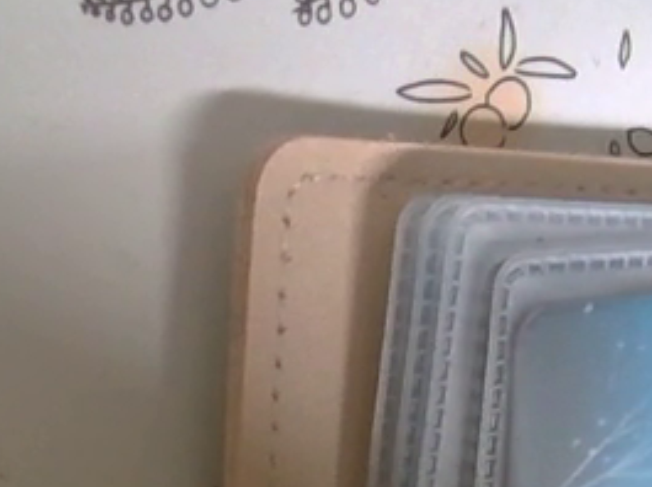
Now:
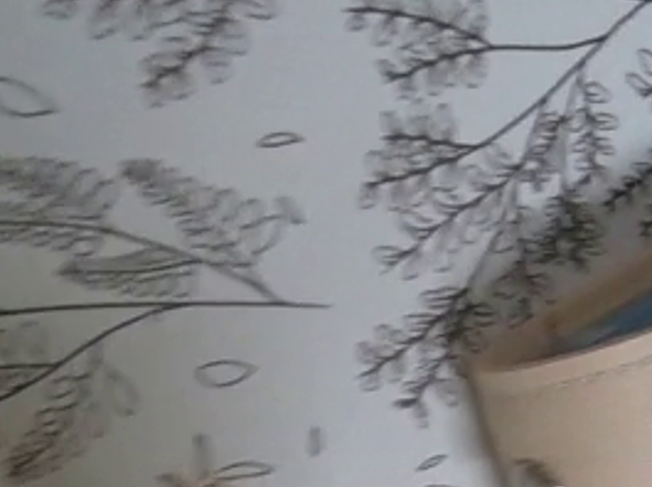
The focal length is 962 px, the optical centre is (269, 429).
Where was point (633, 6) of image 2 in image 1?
out of view
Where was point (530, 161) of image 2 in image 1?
out of view
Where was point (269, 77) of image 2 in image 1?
out of view
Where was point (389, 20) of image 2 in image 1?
out of view
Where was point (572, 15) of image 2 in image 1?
out of view
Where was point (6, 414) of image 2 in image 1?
out of view
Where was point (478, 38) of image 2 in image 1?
out of view
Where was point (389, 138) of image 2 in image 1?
out of view
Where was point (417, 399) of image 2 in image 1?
out of view
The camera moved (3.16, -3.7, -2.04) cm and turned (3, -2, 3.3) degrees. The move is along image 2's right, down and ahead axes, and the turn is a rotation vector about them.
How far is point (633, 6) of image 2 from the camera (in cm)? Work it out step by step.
Same point in image 1: out of view, so can't triangulate
Estimated depth ≈ 12.5 cm
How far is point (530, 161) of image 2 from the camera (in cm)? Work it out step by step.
Same point in image 1: out of view, so can't triangulate
Estimated depth ≈ 12.3 cm
